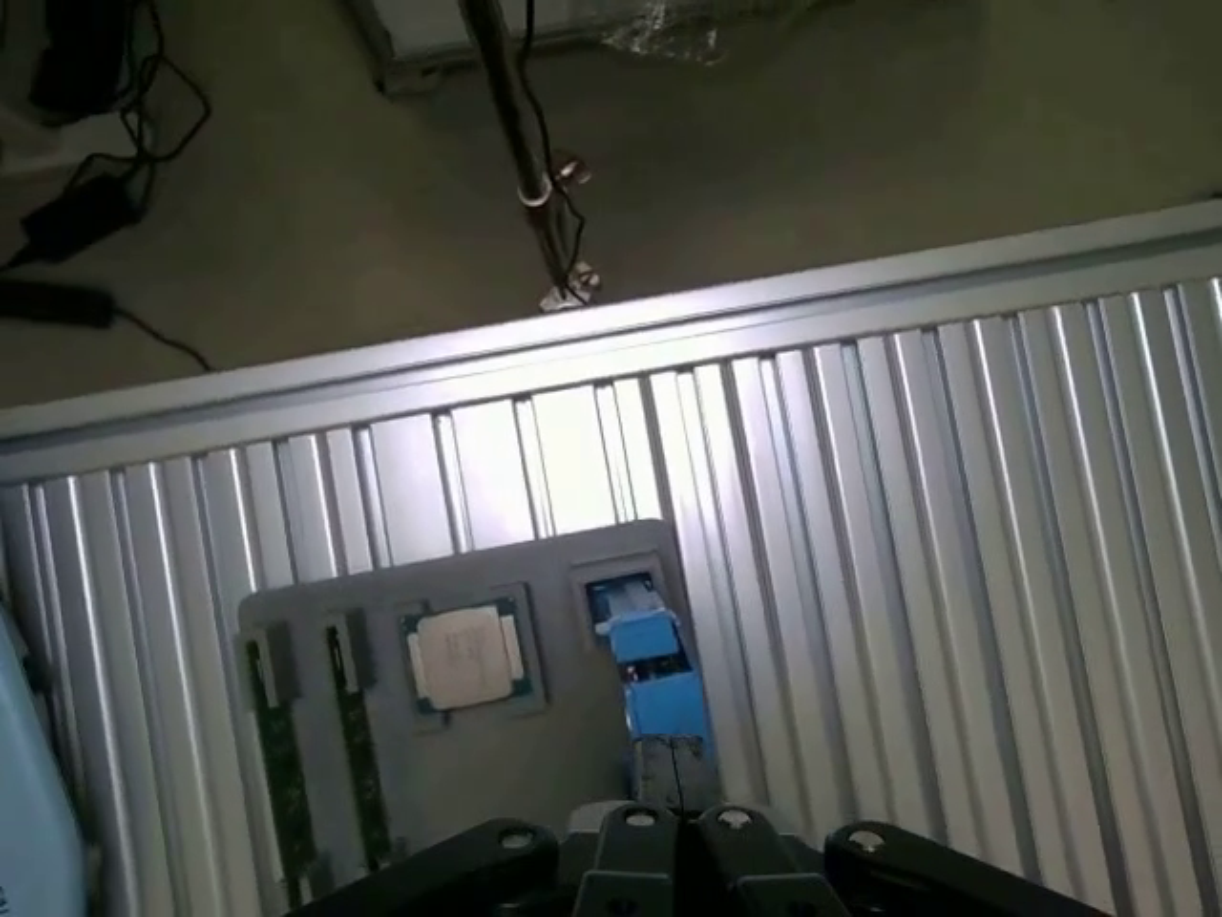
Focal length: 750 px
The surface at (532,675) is 1.7 cm above the table.
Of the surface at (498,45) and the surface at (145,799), the surface at (145,799) is lower.
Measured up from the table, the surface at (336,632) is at 3.0 cm.
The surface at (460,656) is 2.2 cm above the table.
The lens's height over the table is 35.7 cm.
